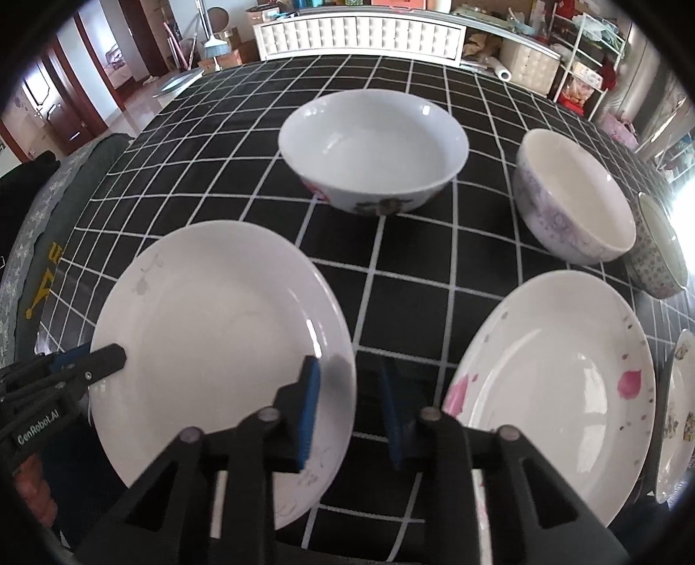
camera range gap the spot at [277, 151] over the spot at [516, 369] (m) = 0.08
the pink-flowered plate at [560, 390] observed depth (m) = 0.12
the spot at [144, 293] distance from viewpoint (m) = 0.14
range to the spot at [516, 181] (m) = 0.15
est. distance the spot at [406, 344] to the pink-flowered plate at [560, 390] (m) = 0.11
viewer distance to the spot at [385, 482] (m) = 0.11
